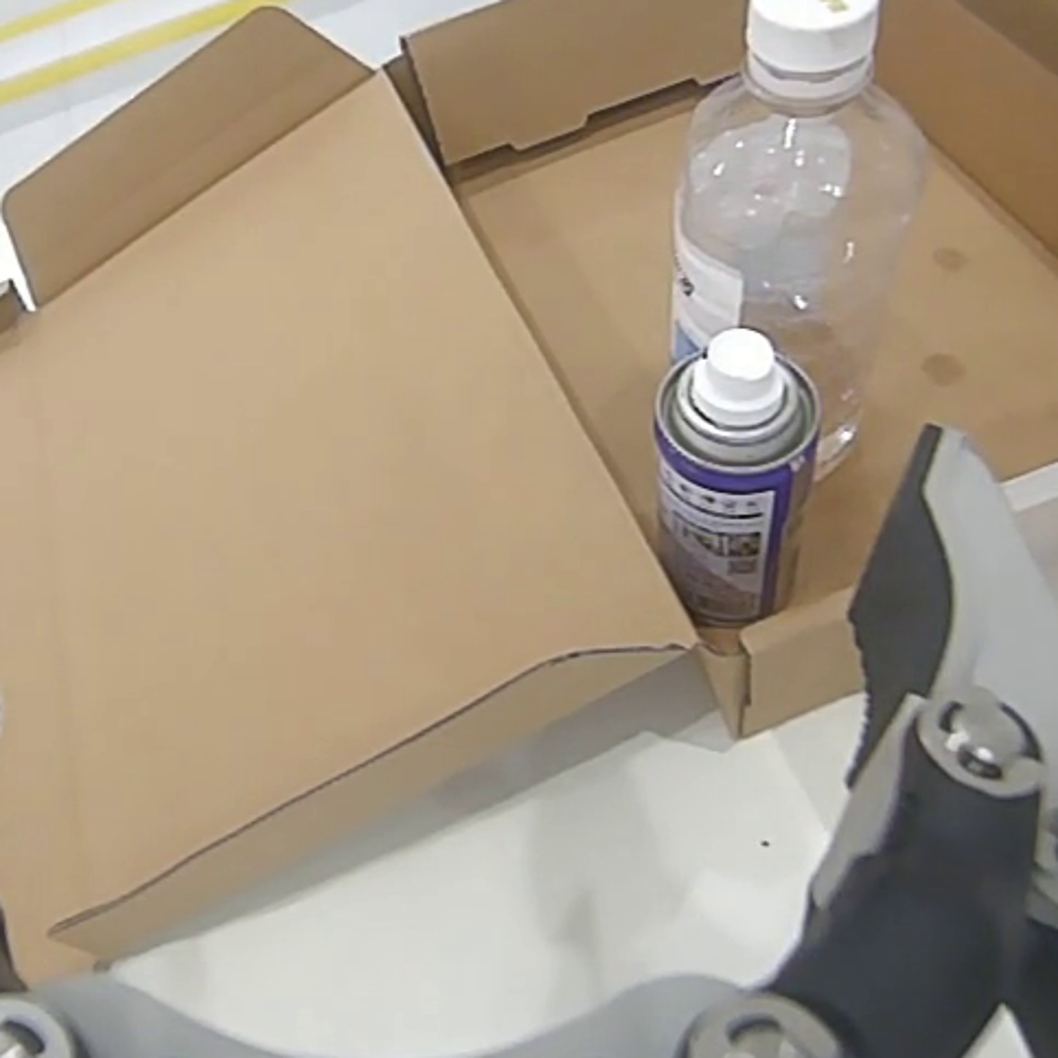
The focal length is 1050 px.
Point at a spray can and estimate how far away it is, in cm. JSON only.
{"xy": [730, 478], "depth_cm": 28.2}
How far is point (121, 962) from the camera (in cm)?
32.3
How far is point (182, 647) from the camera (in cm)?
36.2
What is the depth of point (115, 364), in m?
0.459
